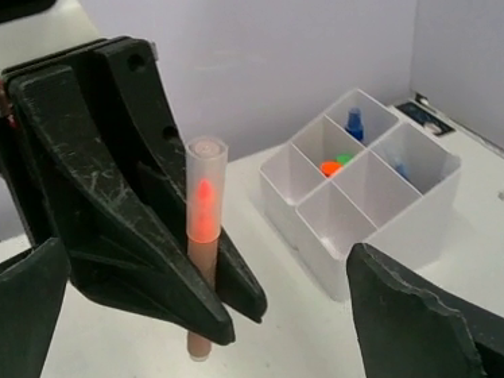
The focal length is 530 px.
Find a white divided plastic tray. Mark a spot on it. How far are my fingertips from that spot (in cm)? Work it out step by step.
Where the fingertips would meet: at (205, 255), depth ~ 14.9 cm
White divided plastic tray: at (352, 216), depth ~ 57.0 cm
Forward = object depth - fingertip depth = 57.0 - 14.9 = 42.1 cm
Right of the fingertips ~ 14.0 cm
Down from the fingertips ~ 0.5 cm
Distance = sqrt(forward**2 + right**2 + down**2) = sqrt(42.1**2 + 14.0**2 + 0.5**2) = 44.4 cm
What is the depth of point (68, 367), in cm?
55.5
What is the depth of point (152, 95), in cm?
21.8
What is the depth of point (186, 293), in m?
0.197
